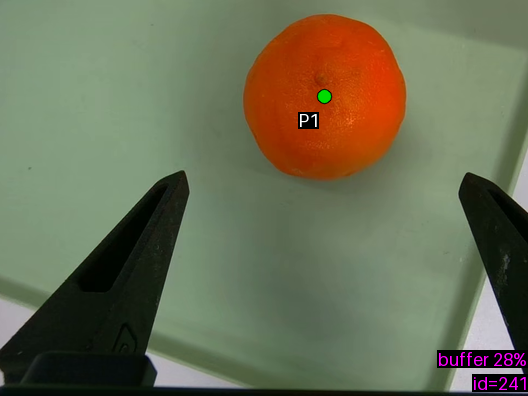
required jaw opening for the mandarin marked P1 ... 2.6 inches.
